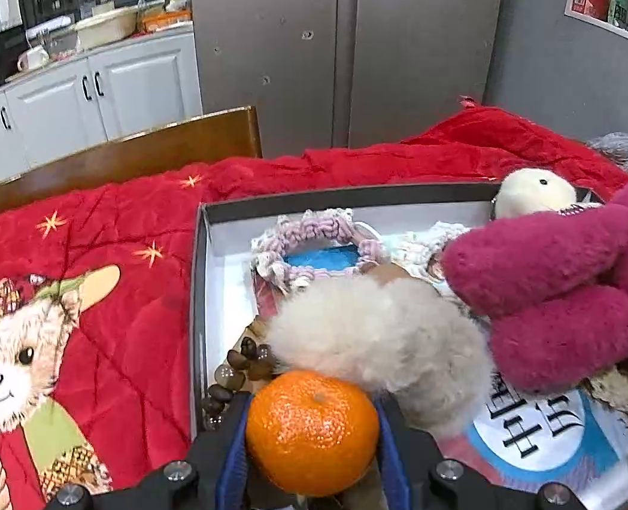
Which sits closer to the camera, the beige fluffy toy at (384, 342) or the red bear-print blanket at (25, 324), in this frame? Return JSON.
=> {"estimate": "beige fluffy toy"}
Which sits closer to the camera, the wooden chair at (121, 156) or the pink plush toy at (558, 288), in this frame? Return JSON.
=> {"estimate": "pink plush toy"}
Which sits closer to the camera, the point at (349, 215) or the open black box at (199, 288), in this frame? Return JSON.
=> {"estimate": "open black box at (199, 288)"}
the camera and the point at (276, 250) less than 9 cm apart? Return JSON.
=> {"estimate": false}
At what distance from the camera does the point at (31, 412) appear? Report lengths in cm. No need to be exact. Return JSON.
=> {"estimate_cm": 14}
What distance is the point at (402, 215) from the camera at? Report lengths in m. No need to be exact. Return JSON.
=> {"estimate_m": 0.23}
